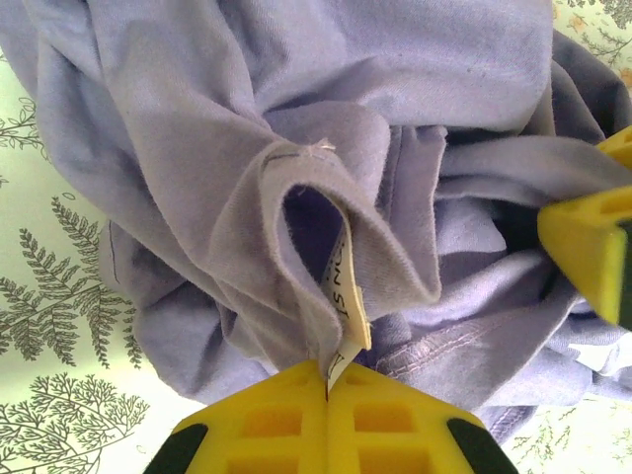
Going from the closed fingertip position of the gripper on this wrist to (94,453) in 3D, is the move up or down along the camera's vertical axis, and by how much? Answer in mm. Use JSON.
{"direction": "down", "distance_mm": 56}

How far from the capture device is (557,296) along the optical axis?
0.133 meters

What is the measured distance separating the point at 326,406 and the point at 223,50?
97mm

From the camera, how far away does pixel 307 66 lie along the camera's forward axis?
120 millimetres

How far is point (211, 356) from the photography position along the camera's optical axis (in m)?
0.158

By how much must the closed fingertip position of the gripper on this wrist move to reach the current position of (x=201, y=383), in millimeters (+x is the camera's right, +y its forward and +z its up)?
(-51, 65, -26)

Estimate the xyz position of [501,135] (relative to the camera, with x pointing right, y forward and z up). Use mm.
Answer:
(71, 149, 40)

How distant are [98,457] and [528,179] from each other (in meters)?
0.201

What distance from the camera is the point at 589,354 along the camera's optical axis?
151mm

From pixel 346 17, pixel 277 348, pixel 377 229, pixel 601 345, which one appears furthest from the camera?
pixel 601 345

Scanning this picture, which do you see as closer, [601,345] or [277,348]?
[277,348]

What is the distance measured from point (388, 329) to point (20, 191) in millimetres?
164

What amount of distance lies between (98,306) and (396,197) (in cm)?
13.6

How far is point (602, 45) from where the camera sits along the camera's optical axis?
322 mm

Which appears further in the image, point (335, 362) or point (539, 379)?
point (539, 379)

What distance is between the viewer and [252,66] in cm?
11.6

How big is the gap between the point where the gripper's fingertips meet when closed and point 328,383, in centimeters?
1.8

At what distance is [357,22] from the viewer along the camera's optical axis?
12.5 cm

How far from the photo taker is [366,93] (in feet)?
0.395

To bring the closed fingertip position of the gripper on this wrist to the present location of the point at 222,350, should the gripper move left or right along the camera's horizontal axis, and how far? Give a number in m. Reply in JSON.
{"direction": "left", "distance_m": 0.041}

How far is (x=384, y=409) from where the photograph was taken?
72 mm

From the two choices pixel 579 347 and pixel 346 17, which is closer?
pixel 346 17

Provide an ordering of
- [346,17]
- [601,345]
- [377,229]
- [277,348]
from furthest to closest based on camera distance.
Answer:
[601,345]
[346,17]
[277,348]
[377,229]

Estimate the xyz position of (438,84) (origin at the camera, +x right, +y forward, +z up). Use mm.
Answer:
(41, 131, 53)

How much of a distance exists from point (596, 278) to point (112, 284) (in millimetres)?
181

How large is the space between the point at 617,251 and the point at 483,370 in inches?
2.06

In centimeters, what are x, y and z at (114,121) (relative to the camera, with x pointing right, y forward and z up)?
(-7.3, 13.6, 4.1)
